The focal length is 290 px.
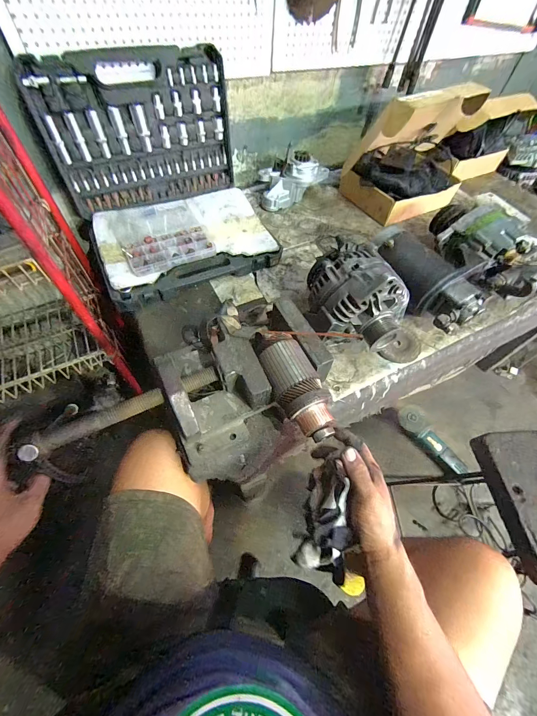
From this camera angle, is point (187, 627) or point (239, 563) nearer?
point (187, 627)

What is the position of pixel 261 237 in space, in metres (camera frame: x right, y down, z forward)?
(-0.015, -0.276, 0.674)

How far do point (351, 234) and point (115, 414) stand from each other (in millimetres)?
698

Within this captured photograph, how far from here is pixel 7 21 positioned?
47.2cm

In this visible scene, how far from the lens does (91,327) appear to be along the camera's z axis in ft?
2.043

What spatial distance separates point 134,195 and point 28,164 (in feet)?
0.656

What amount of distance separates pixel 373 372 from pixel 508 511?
337 mm

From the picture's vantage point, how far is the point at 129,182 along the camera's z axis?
68.7cm

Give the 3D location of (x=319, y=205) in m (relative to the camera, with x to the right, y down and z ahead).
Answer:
(0.149, -0.443, 0.857)

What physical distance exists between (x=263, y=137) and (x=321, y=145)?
0.215 metres

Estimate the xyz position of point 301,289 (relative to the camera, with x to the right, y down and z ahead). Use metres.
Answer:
(0.075, -0.154, 0.660)

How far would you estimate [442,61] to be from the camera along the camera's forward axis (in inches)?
35.77

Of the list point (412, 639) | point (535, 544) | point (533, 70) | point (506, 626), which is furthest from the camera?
point (533, 70)

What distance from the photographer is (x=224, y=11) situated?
0.579 m

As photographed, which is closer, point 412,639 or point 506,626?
point 412,639

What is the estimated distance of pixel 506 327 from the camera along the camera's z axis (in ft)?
2.174

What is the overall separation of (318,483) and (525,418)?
119.6 cm

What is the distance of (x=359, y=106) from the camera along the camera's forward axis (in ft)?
2.917

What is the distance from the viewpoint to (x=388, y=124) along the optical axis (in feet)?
2.207

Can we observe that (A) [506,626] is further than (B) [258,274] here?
No

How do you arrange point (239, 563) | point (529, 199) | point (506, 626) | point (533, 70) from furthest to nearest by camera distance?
1. point (533, 70)
2. point (529, 199)
3. point (239, 563)
4. point (506, 626)

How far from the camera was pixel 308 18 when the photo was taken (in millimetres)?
643

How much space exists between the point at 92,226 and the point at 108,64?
0.290m
